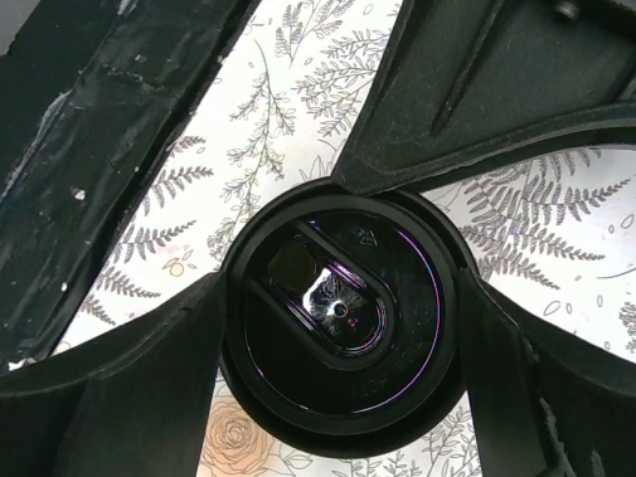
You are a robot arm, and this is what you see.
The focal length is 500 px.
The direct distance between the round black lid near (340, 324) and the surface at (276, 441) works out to 12.2 centimeters.
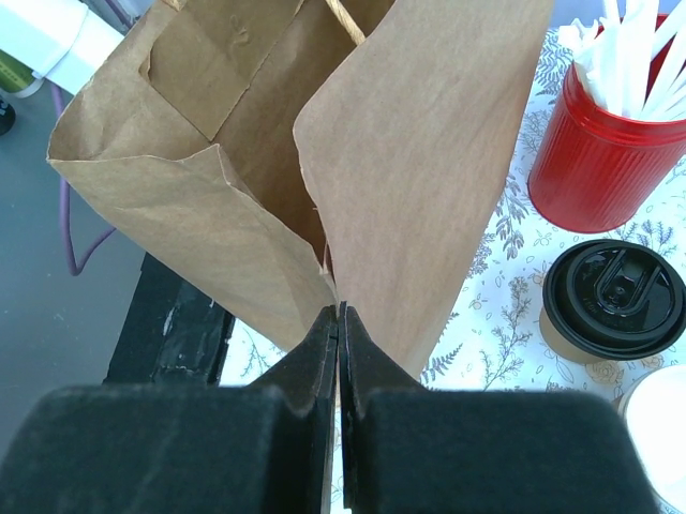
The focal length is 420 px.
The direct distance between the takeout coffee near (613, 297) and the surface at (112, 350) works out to 47.5 centimeters.
